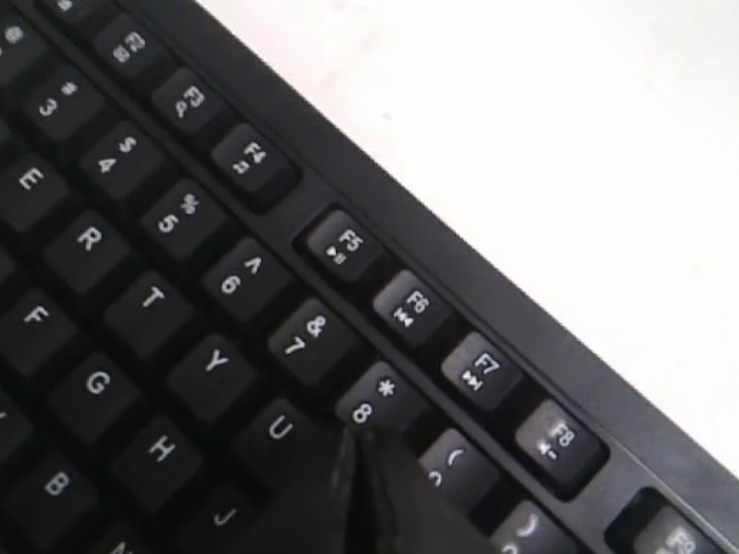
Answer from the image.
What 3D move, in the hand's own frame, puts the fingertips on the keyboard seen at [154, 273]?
left 4.1 cm, up 3.0 cm and forward 4.1 cm
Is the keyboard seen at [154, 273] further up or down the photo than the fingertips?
up
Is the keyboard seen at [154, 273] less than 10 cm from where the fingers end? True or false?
true
